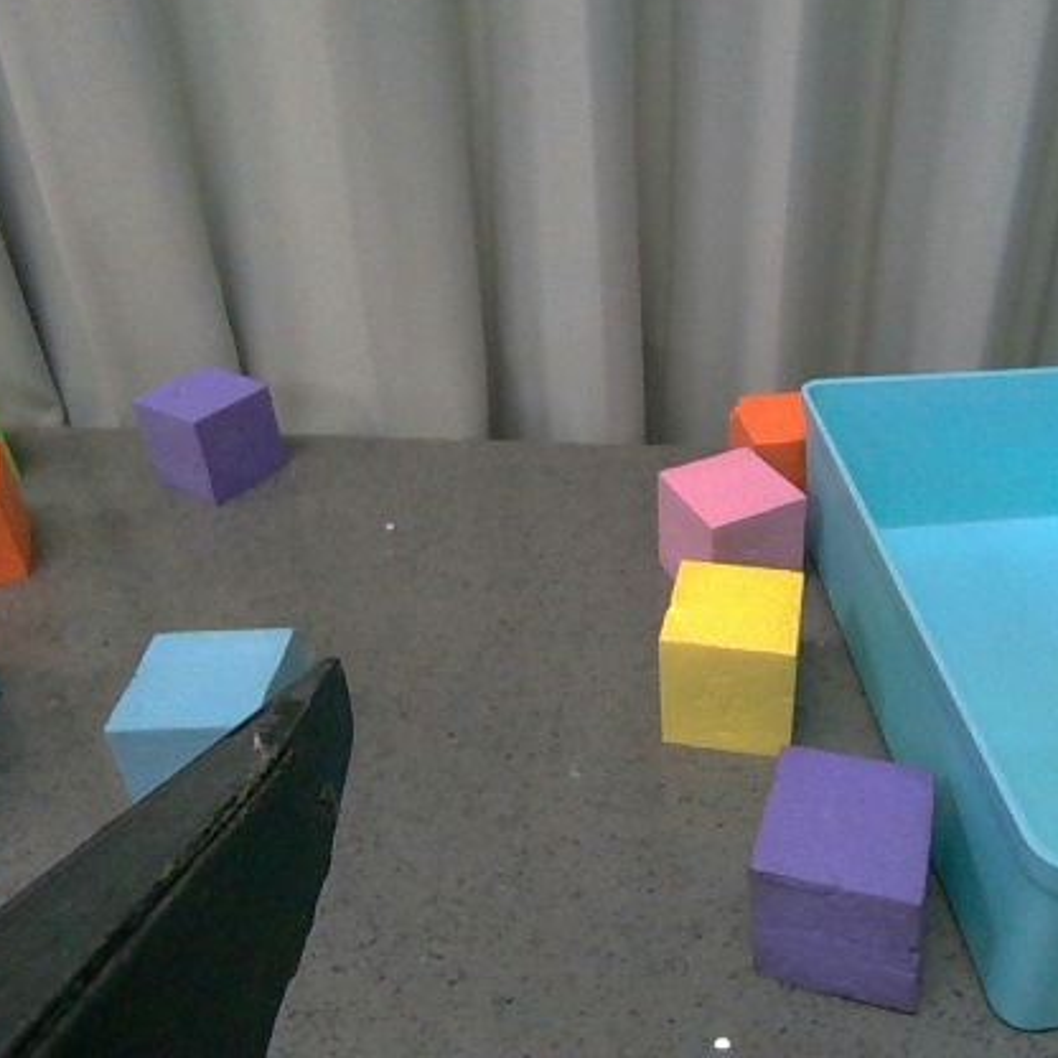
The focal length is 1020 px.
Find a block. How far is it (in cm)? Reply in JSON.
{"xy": [845, 835], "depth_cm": 34.8}
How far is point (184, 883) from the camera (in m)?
0.070
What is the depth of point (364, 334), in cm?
69.3
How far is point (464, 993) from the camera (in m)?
0.366
